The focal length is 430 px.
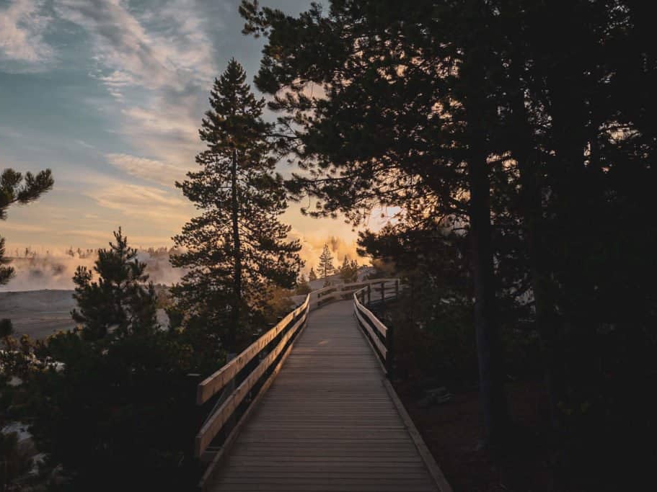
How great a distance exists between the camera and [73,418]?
8012 mm

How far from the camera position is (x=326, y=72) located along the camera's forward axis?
8132 mm

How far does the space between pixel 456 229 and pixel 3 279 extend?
45.8 ft

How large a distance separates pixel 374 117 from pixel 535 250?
3.31 metres

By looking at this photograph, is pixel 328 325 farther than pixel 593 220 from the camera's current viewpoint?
Yes

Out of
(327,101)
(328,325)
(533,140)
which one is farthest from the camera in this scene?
(328,325)

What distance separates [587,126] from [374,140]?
302 centimetres

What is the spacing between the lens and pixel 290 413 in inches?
281

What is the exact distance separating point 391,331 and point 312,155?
4326mm

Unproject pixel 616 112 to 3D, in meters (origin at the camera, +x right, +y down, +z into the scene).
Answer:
(2.70, -1.25, 4.00)

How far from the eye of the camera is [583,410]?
9.33ft

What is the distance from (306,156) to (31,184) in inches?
397

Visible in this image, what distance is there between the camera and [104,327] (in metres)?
20.0

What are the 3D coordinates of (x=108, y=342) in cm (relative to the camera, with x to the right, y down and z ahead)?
(-500, 220, 968)

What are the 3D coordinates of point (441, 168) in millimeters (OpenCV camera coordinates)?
(1853, -1276, 6974)

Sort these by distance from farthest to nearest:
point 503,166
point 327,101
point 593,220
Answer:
point 327,101 → point 503,166 → point 593,220

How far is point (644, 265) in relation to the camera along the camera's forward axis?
270 cm

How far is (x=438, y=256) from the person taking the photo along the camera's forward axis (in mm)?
9026

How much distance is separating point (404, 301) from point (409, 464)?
36.5 feet

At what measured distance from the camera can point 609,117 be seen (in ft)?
13.4

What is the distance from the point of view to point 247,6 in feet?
29.4

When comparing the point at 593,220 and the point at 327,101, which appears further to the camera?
the point at 327,101

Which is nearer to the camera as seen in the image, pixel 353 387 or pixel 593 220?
pixel 593 220
